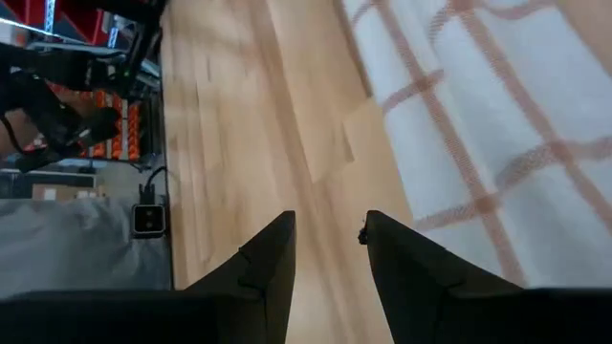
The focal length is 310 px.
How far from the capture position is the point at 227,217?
1.105 ft

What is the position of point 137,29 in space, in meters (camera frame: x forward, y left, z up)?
(0.680, 0.368, 0.319)

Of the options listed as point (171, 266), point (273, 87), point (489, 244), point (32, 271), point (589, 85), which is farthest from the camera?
point (32, 271)

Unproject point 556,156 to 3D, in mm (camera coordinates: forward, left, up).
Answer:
(118, -97, 6)

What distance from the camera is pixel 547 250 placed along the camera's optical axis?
0.12 m

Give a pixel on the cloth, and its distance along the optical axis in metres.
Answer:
(497, 114), 0.135 metres

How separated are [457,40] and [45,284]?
2.646 ft

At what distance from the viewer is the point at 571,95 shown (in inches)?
4.51

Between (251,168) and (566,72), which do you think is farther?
(251,168)

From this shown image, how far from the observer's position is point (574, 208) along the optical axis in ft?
0.37

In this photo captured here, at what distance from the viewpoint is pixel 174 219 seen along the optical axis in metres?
0.46

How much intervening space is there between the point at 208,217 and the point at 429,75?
11.48 inches

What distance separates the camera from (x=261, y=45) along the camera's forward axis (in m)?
0.32

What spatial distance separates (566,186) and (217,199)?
314mm

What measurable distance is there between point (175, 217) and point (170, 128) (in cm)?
15.9

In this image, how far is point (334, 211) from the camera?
0.722 ft

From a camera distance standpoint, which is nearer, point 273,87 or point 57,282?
point 273,87

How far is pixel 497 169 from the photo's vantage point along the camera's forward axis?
137 mm
